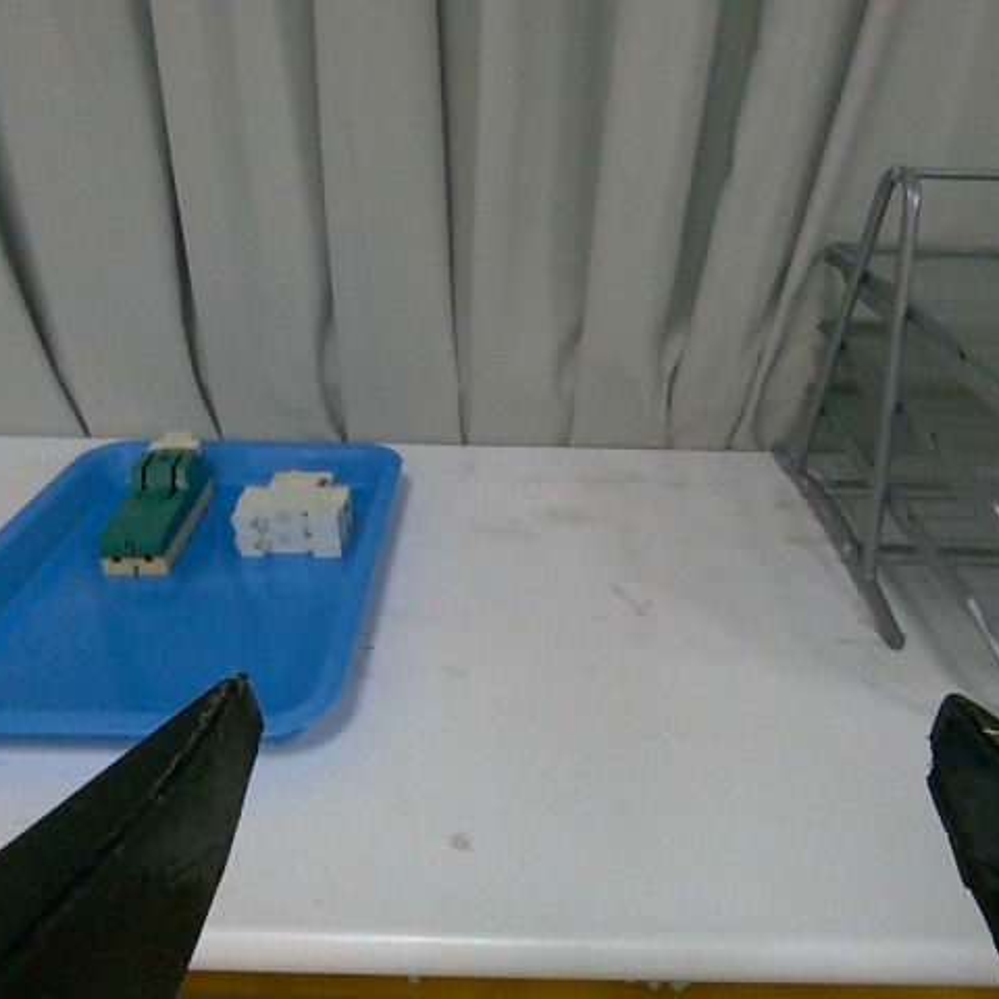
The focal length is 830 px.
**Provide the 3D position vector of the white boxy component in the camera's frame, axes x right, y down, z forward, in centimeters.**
(-15.1, 0.5, 58.9)

